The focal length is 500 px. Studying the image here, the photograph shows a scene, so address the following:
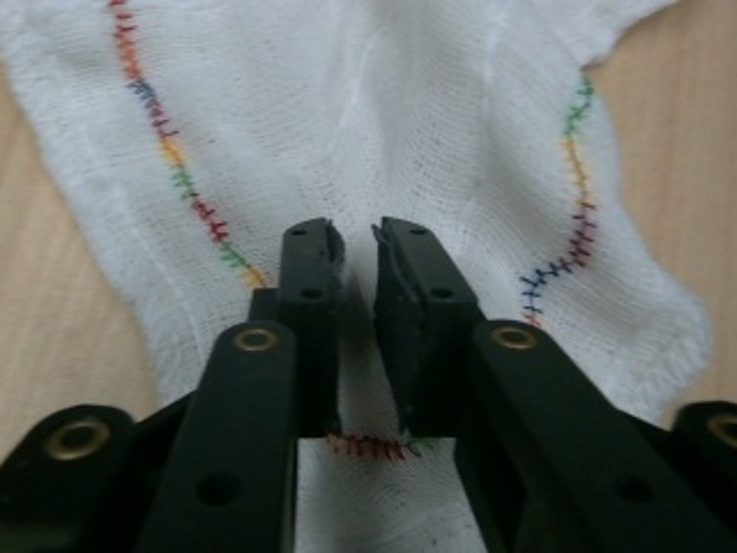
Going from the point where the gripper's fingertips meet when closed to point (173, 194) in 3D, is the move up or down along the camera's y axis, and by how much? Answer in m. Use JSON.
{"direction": "up", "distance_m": 0.022}

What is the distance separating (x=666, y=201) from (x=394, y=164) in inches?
2.72

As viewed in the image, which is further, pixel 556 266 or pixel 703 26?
pixel 703 26

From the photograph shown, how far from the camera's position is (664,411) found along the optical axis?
103 millimetres

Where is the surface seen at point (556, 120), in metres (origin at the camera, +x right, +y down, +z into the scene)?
(0.047, -0.039, 0.130)

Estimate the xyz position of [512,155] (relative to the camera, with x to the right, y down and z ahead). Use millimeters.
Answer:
(35, -29, 126)

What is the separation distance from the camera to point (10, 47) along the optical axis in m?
0.12

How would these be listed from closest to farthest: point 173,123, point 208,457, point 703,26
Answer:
point 208,457 < point 173,123 < point 703,26

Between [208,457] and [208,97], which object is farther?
[208,97]

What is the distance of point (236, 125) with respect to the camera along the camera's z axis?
0.406 feet

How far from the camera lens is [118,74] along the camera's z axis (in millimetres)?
124

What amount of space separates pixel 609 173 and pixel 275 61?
0.292 feet

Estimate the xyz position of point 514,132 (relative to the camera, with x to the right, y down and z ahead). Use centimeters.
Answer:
(3.6, -3.5, 12.7)

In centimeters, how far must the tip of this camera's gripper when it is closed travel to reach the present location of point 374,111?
4.9

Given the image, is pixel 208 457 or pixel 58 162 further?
pixel 58 162

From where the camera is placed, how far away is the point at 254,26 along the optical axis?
13.2 cm

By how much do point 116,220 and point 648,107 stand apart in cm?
13.8

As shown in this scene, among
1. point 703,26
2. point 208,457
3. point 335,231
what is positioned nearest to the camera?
point 208,457

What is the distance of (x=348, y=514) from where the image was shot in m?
0.09

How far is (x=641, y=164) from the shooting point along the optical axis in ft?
0.43

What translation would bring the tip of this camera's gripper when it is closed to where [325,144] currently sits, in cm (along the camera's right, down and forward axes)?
(-0.9, -3.3, 0.6)

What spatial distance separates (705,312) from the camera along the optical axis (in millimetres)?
122

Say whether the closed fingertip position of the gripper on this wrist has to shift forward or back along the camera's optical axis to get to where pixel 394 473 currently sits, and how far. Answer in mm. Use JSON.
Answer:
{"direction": "back", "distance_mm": 19}

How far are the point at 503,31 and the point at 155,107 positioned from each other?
0.09 m

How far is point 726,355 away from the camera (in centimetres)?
12.0

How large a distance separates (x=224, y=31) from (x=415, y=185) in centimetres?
6.9

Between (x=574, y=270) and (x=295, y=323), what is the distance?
72 mm
